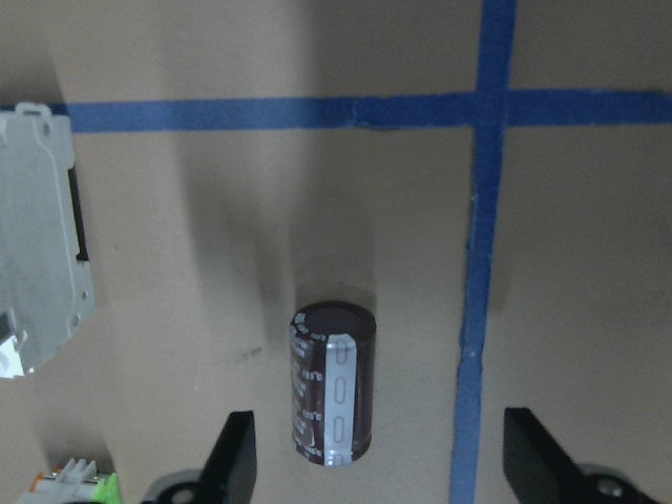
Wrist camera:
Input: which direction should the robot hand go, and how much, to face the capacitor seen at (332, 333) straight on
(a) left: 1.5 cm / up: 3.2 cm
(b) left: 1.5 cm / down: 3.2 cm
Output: (a) left: 1.5 cm / up: 3.2 cm
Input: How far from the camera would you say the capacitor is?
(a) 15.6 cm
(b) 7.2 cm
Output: (a) 15.6 cm
